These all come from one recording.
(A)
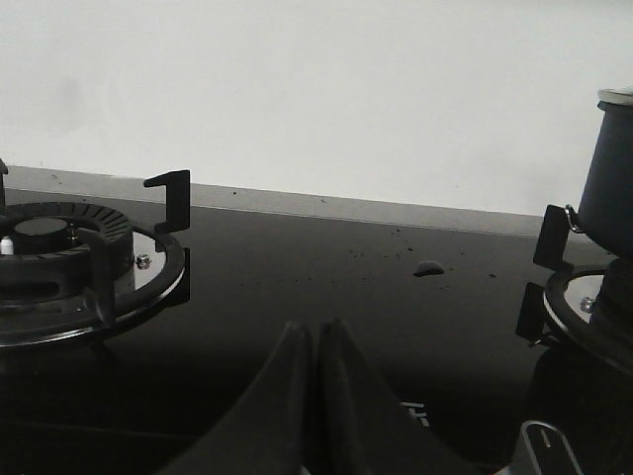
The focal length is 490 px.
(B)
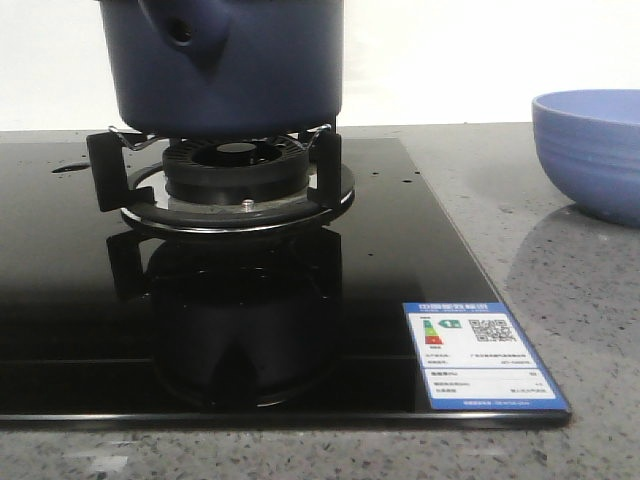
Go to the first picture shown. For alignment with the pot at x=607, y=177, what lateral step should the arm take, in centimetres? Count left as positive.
-17.4

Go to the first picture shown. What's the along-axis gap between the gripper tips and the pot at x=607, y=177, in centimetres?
18.0

